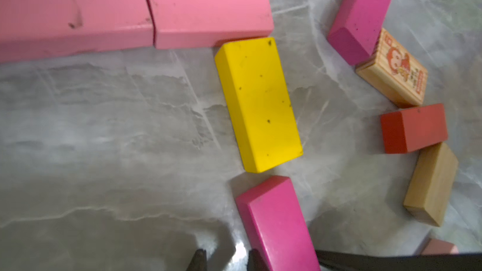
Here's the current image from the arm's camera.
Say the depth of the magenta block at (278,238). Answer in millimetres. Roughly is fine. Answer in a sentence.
From the viewpoint of this photo, the magenta block at (278,238) is 98 mm away.

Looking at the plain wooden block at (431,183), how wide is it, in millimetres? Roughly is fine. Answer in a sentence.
The true width of the plain wooden block at (431,183) is 33 mm.

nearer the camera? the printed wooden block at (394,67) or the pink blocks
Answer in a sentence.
Of the two, the printed wooden block at (394,67) and the pink blocks, the one nearest the camera is the pink blocks.

